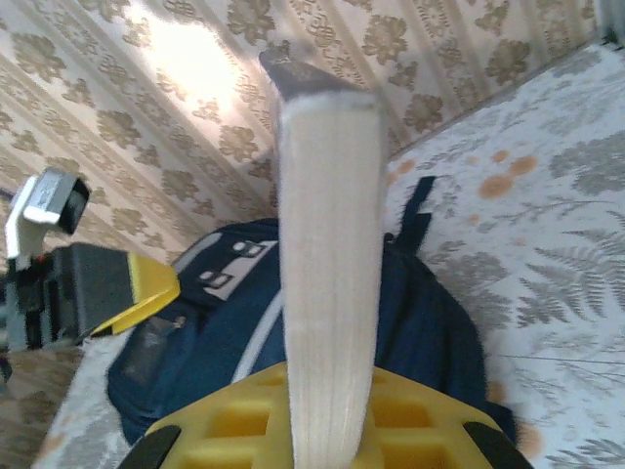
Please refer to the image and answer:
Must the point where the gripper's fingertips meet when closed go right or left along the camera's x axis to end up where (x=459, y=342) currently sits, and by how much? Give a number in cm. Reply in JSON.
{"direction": "right", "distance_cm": 11.8}

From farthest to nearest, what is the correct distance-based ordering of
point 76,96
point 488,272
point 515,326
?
point 76,96
point 488,272
point 515,326

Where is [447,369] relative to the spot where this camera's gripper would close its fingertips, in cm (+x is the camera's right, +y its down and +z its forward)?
(10.0, 6.8, 19.8)

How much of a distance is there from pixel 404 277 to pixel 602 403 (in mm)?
168

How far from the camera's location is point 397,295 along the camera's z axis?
32.2 centimetres

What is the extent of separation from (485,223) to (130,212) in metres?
0.624

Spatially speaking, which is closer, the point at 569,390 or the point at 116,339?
the point at 569,390

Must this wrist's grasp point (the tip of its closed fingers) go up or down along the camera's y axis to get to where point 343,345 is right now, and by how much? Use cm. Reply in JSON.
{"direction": "up", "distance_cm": 2.2}

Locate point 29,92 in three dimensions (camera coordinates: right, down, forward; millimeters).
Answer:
(-438, -217, 578)

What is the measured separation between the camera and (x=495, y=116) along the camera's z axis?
548mm

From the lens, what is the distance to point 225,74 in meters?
0.575

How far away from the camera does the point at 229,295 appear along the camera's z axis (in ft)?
1.384

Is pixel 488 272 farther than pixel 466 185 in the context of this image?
No

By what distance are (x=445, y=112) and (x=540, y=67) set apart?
0.147 m

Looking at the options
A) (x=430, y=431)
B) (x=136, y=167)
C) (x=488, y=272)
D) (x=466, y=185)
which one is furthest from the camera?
(x=136, y=167)

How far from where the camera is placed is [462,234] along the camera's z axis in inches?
17.72

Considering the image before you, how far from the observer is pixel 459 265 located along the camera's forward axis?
425 mm

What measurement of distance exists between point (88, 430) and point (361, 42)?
2.544 ft

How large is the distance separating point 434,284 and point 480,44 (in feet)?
1.357

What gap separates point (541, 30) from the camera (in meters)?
0.553

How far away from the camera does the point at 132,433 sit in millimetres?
427

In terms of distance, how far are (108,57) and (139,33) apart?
60 mm

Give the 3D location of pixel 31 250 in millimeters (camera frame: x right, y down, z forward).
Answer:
(-199, 12, 265)

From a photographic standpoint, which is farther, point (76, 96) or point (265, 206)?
point (265, 206)

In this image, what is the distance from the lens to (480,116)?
0.568 meters

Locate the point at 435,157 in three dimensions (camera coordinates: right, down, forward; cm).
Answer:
(18.0, -11.5, 57.1)

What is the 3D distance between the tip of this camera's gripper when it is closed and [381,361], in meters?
0.214
